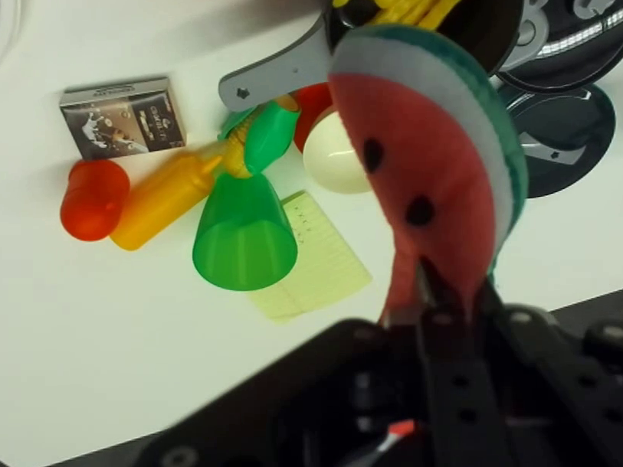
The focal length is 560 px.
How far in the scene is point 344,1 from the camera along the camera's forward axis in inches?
14.50

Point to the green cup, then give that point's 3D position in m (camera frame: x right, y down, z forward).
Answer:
(244, 238), at (-0.055, 0.004, 0.470)

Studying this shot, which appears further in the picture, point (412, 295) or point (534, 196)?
point (534, 196)

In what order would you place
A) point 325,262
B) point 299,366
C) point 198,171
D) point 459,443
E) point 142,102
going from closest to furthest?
point 459,443, point 299,366, point 142,102, point 198,171, point 325,262

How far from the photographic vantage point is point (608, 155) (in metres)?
0.502

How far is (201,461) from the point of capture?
3.43 inches

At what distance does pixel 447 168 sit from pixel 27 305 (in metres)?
0.509

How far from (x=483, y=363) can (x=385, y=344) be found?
2.4cm

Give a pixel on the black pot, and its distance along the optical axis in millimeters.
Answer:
(493, 29), 336 millimeters

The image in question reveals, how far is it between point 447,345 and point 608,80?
42.5 centimetres

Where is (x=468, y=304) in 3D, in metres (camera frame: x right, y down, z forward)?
(0.039, 0.018, 0.137)

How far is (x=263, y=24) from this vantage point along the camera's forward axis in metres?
0.389

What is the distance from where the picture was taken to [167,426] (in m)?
0.698

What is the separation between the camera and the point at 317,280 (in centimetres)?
55.7

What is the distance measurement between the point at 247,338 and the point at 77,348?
0.560 feet

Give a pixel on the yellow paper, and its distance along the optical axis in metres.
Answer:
(327, 265), 0.544 metres

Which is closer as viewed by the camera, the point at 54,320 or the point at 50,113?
the point at 50,113

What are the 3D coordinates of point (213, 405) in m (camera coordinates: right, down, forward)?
(-0.017, 0.030, 0.100)

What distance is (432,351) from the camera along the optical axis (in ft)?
0.355

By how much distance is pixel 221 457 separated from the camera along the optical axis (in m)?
0.088
